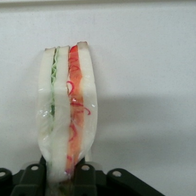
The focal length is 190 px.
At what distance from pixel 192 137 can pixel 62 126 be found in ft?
0.588

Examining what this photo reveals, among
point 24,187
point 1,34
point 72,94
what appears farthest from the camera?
point 1,34

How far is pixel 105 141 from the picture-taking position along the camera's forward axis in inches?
8.88

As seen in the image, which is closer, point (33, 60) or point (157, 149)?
point (33, 60)

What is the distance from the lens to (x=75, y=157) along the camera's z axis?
121 mm

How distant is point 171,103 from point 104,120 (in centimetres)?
8.1

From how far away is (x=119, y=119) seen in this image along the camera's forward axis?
0.734 feet

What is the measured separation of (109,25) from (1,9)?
117 millimetres

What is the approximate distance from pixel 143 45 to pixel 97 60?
54 millimetres

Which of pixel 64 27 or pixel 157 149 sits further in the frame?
pixel 157 149

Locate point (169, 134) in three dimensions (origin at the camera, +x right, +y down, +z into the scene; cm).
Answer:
(8.6, 4.3, 23.5)

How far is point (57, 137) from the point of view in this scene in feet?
0.410

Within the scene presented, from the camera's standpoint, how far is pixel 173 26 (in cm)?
21.4

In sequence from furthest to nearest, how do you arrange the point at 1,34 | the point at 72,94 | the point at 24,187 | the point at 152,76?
the point at 152,76 > the point at 1,34 > the point at 72,94 > the point at 24,187

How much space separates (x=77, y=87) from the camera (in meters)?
0.146

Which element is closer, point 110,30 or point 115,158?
point 110,30

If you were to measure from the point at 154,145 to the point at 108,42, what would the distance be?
0.135 metres

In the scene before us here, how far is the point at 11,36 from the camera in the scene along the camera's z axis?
0.634ft

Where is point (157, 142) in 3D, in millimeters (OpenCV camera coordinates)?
(71, 53, 234)

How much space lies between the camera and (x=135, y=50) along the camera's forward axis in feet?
0.700

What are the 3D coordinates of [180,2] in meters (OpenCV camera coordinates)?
(0.090, -0.105, 0.211)

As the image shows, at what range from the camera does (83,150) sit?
0.126m

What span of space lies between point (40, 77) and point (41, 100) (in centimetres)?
2.5
